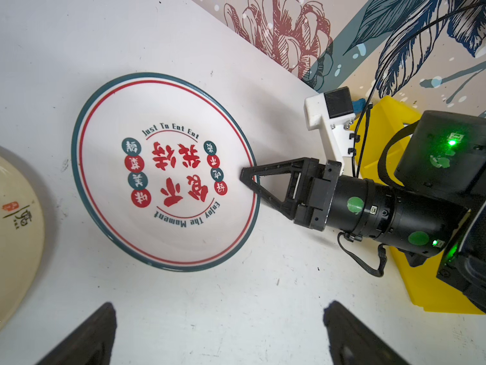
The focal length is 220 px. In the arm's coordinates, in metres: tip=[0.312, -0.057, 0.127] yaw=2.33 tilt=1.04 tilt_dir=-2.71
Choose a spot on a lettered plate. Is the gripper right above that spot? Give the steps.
Lettered plate: at (162, 153)
Going straight down, the gripper lands at: (152, 313)
Offset right in the image ≈ -0.012 m, after correcting for the viewing angle (in raw pixels, the point is right of the landing spot)
Offset up in the image ≈ 0.143 m
Image right, in the arm's axes = (cos(yaw), sin(yaw)) = (cos(2.33), sin(2.33)) = (-0.688, 0.725)
Image up, in the arm's axes = (-sin(yaw), cos(yaw)) = (-0.725, -0.688)
Move = offset right × image right + offset up × image up = -0.012 × (-0.688, 0.725) + 0.143 × (-0.725, -0.688) = (-0.095, -0.107) m
New position = tip + move = (0.312, -0.057) + (-0.095, -0.107) = (0.217, -0.164) m
Distance to move = √((-0.095)² + (-0.107)²) = 0.143 m
Lined up (within 0.02 m)? 0.143 ≥ 0.02, so no
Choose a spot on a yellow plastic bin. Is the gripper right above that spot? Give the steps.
Yellow plastic bin: at (431, 294)
Going straight down, the gripper lands at: (152, 313)
Offset right in the image ≈ 0.423 m
Offset up in the image ≈ 0.022 m
Image right, in the arm's axes = (cos(yaw), sin(yaw)) = (cos(2.33), sin(2.33)) = (-0.688, 0.725)
Image up, in the arm's axes = (-sin(yaw), cos(yaw)) = (-0.725, -0.688)
Move = offset right × image right + offset up × image up = 0.423 × (-0.688, 0.725) + 0.022 × (-0.725, -0.688) = (-0.307, 0.292) m
New position = tip + move = (0.312, -0.057) + (-0.307, 0.292) = (0.005, 0.235) m
Distance to move = √((-0.307)² + 0.292²) = 0.424 m
Lined up (within 0.02 m)? 0.424 ≥ 0.02, so no
